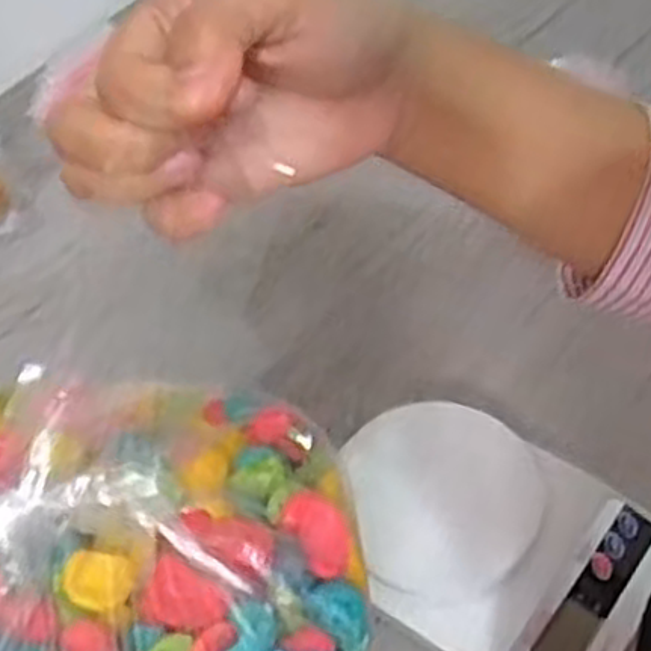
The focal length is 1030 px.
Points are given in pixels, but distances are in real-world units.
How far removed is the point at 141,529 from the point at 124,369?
17.50 inches

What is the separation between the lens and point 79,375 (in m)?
0.678

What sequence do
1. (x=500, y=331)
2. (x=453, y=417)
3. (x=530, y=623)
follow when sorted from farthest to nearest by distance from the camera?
1. (x=500, y=331)
2. (x=453, y=417)
3. (x=530, y=623)

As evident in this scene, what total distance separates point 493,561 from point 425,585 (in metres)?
0.037

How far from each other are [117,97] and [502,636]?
35.5cm

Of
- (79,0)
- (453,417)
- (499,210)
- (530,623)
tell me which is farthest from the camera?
(79,0)

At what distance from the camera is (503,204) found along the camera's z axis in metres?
0.343

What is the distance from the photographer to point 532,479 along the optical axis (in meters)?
0.554

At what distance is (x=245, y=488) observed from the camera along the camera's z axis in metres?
0.261

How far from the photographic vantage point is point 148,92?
0.261 m

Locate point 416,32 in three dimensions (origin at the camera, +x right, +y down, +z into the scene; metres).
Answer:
(0.026, -0.084, 0.293)

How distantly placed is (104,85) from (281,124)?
2.20 inches

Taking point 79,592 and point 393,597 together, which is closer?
point 79,592

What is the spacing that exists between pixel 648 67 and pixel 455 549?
0.466 meters

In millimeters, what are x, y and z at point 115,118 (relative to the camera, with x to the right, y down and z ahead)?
(-54, -53, 267)

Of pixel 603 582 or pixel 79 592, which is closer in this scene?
pixel 79 592

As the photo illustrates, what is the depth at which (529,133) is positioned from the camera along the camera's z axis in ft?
1.075

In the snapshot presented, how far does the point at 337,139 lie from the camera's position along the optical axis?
30.3cm

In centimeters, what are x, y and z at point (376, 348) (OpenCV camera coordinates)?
(3.3, 1.5, 66.1)

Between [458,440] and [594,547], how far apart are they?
92 mm

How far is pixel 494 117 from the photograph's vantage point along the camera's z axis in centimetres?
32.0

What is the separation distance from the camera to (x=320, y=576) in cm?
24.3

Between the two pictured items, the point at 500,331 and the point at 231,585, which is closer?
the point at 231,585
